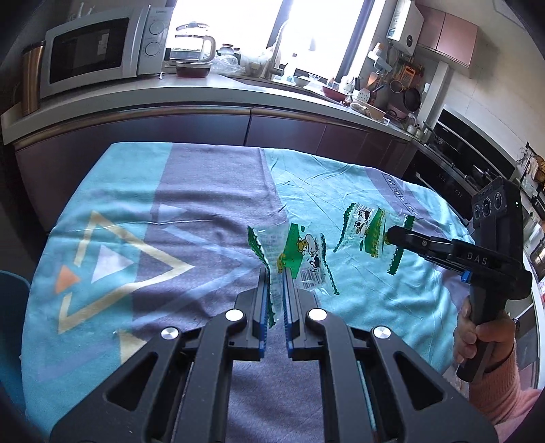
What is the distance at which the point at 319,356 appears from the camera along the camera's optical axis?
0.07 m

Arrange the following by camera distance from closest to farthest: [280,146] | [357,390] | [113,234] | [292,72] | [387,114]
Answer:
[357,390] → [113,234] → [280,146] → [292,72] → [387,114]

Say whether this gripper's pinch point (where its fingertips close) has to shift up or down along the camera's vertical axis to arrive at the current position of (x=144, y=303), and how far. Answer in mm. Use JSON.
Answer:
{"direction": "down", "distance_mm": 31}

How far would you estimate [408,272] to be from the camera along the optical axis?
257 mm

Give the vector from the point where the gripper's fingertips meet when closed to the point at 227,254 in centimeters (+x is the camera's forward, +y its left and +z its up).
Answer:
(7.1, 4.6, 0.2)

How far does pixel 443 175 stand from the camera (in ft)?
3.71

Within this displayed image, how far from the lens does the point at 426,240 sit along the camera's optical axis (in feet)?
0.52

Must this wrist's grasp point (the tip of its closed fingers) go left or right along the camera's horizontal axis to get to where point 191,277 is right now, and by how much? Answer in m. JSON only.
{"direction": "left", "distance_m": 0.072}

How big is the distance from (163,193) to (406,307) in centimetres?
33.4

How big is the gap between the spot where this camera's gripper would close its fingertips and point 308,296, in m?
0.04

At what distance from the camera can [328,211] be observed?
30.8cm

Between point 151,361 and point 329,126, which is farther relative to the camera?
point 329,126

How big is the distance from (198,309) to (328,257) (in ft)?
0.51

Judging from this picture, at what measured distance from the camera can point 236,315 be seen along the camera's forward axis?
77 mm

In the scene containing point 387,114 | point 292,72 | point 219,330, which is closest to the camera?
point 219,330

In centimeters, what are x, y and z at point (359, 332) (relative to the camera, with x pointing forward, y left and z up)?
(7.3, -3.5, -4.6)

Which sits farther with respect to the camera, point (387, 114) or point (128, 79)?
point (387, 114)

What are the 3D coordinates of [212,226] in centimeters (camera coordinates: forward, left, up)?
(22.2, 6.7, -0.6)

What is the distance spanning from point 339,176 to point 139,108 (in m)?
0.49

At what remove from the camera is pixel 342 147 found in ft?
2.96

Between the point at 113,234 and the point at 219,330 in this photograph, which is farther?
the point at 113,234

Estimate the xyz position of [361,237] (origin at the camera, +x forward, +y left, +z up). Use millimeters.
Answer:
(187, -83, -15)

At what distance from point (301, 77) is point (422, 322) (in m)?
1.41

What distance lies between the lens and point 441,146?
46.48 inches

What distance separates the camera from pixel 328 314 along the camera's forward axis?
0.256 feet

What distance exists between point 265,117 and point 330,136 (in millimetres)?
340

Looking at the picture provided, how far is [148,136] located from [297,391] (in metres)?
0.57
